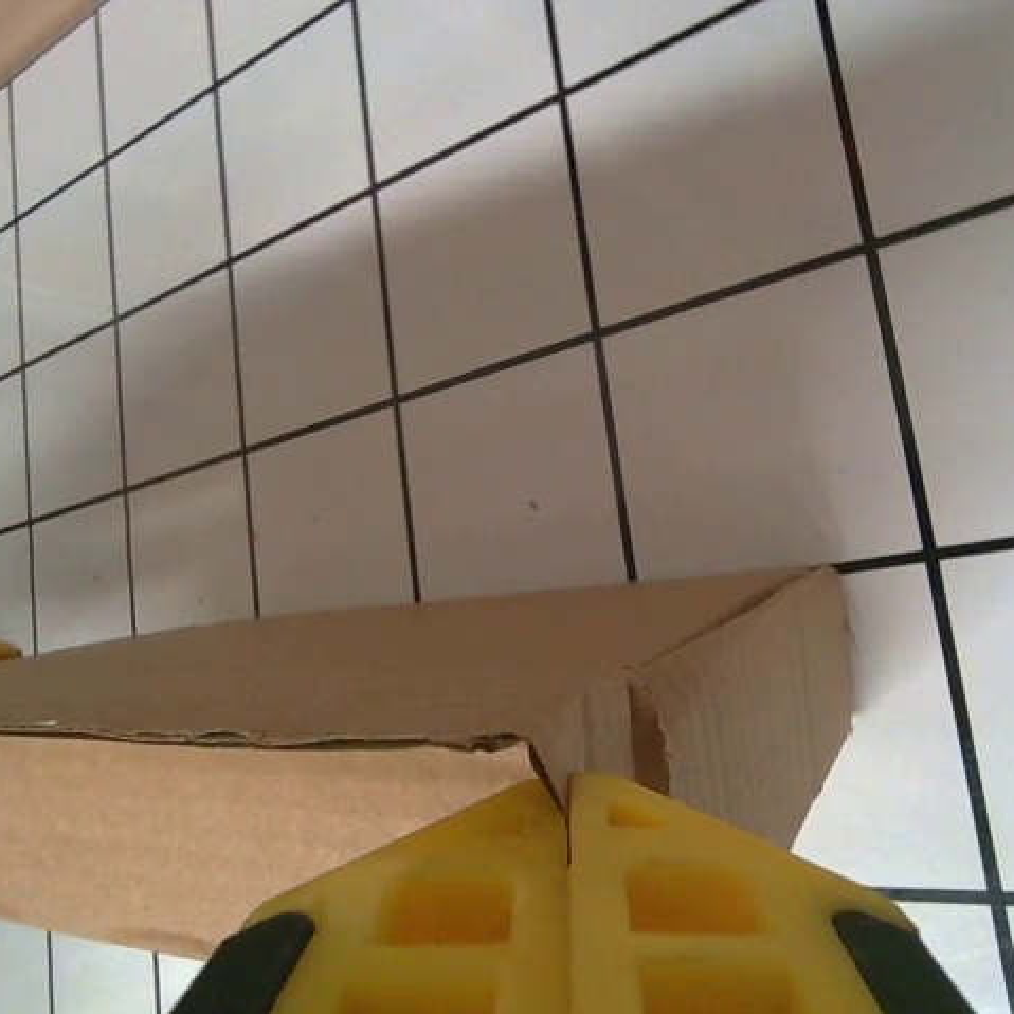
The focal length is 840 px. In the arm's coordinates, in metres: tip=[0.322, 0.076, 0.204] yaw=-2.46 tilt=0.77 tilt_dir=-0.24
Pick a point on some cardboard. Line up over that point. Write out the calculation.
Cardboard: at (123, 792)
Where the gripper would land: (708, 765)
Gap right in the picture ≈ -0.102 m
Gap up in the picture ≈ -0.007 m
Picture right, in the arm's axes = (cos(yaw), sin(yaw)) = (cos(-2.46), sin(-2.46)) = (-0.777, -0.630)
Picture up, in the arm's axes = (-sin(yaw), cos(yaw)) = (0.630, -0.777)
Move = gap right × picture right + gap up × picture up = -0.102 × (-0.777, -0.630) + (-0.007) × (0.630, -0.777) = (0.075, 0.070) m
Goal = tip + move = (0.322, 0.076) + (0.075, 0.070) = (0.397, 0.146) m
Length of the move = √(0.075² + 0.070²) = 0.103 m
Lined up to begin with (within 0.02 m)? 0.103 ≥ 0.02, so no
